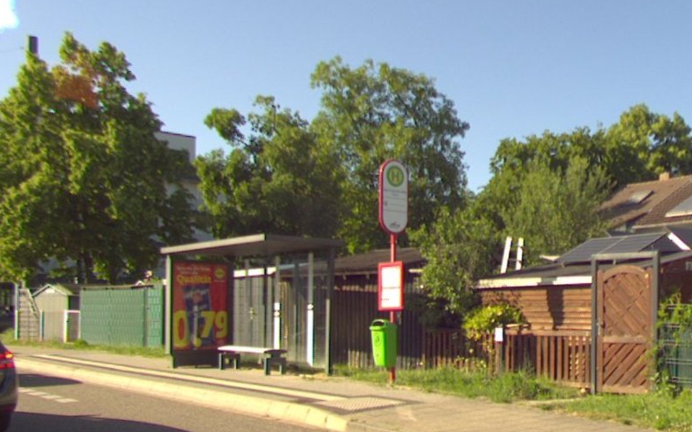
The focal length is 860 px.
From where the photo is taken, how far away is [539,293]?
554 inches

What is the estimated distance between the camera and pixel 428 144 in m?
41.9

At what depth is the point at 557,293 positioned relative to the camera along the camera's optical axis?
44.9 ft

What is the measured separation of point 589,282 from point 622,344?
1.18 m

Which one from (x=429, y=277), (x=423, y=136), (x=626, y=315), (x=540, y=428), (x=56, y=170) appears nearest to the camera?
(x=540, y=428)

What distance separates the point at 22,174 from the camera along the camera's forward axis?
33978 millimetres

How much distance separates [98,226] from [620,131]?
34453 millimetres

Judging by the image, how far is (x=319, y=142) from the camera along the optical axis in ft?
150

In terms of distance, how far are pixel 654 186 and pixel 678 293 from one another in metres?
34.6

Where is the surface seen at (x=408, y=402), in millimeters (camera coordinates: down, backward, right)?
(2440, -11481, 832)

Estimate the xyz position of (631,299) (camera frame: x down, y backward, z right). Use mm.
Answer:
(1162, -12114, 4162)

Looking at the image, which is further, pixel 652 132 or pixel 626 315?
pixel 652 132

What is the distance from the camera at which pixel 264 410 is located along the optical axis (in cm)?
1191

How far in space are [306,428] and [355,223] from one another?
33.0 meters

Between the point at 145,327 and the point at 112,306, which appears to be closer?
the point at 145,327

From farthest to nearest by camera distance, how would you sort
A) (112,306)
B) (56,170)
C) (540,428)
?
1. (56,170)
2. (112,306)
3. (540,428)

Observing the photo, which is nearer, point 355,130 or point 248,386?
point 248,386

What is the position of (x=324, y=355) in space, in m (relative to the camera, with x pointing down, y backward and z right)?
(2.81, -18.06, -0.43)

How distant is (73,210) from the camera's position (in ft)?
119

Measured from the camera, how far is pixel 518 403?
36.8 ft

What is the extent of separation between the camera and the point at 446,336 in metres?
15.1

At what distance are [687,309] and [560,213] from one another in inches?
760

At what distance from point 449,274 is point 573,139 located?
35721mm
